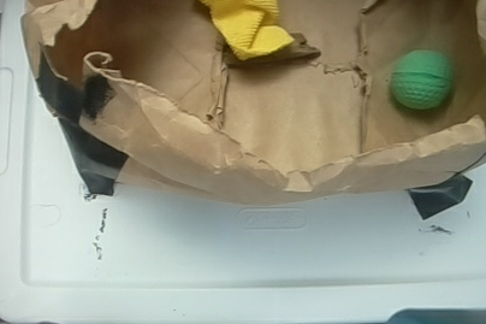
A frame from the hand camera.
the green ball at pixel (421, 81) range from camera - 24.8 cm
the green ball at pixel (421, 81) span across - 3.8 cm
